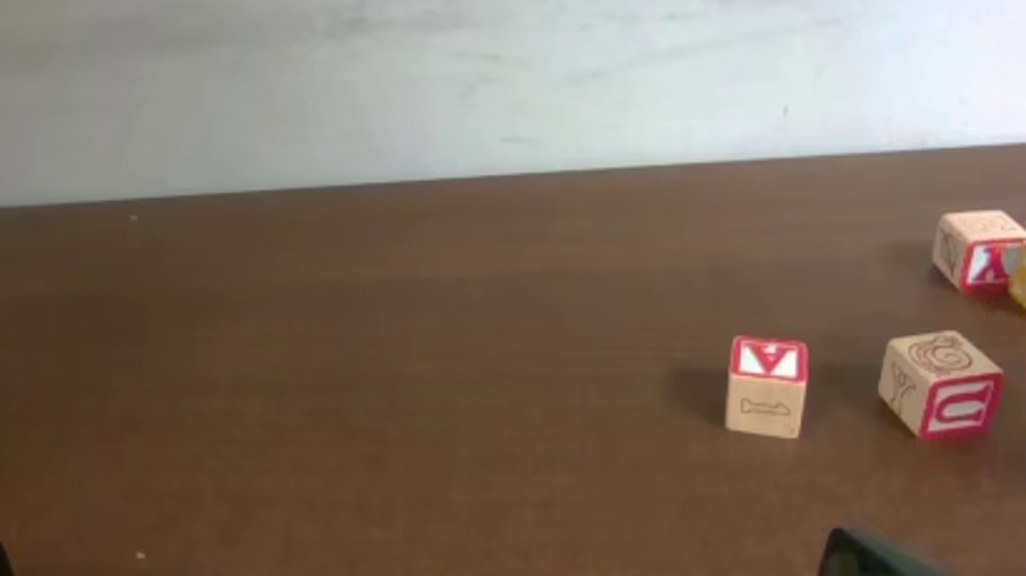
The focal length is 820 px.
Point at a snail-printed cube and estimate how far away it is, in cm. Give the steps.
Position in the image: (939, 386)
Opposite edges: (940, 334), (940, 439)
Size in pixels = 439 - 334 = 105 px
Actual size ≈ 4.4 cm
Distance = focal length × actual size / size in pixels = 820 × 4.4 / 105 = 34.4 cm
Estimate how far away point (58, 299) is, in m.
0.537
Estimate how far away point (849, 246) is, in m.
0.470
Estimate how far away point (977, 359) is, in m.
0.325
